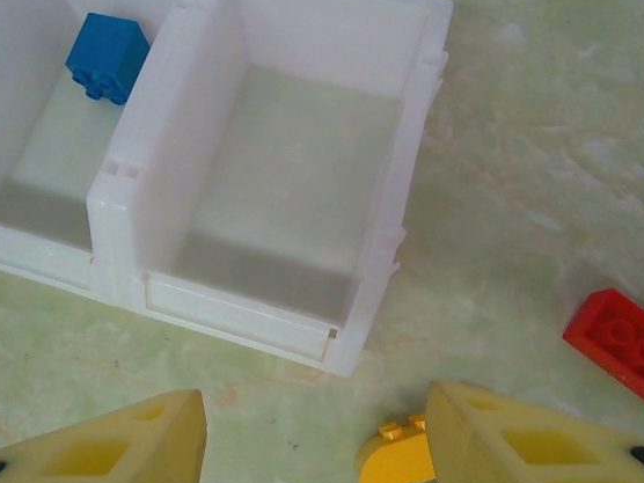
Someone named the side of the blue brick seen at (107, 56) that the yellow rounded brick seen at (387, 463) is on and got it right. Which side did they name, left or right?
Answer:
right
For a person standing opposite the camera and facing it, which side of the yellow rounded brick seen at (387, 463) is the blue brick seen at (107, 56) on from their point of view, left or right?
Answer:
right
